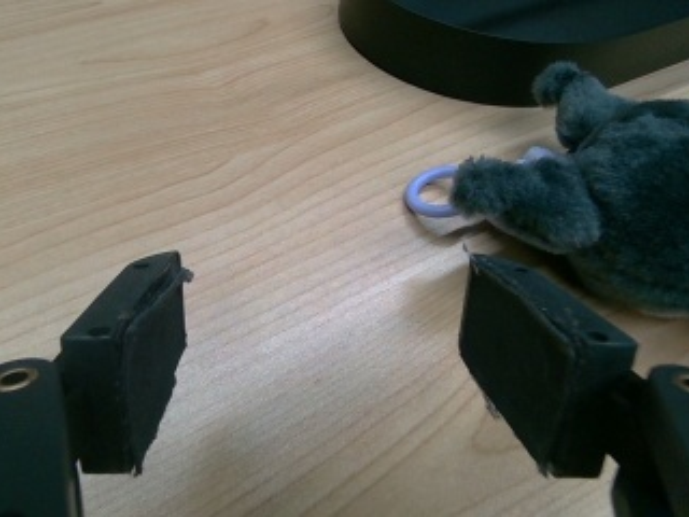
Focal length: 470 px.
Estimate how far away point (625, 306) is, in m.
0.139
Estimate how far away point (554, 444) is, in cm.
6.9
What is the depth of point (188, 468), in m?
0.108
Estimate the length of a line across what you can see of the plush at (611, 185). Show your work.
Real size: about 5.3 cm
Endpoints: (583, 280), (637, 102)
Size in pixels = sqrt((637 - 583)^2 + (280 - 102)^2) = 186 px
